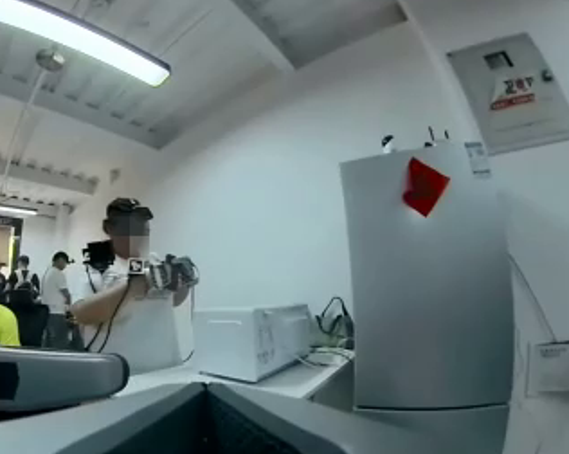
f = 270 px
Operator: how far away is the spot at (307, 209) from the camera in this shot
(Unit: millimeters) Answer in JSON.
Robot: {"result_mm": 1807}
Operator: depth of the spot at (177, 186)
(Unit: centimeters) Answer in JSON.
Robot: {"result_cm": 250.5}
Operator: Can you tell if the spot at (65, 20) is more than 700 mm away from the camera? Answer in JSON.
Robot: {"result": true}
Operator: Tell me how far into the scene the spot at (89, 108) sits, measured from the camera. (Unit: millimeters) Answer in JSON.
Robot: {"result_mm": 2074}
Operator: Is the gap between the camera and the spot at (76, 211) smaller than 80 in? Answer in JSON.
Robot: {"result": false}
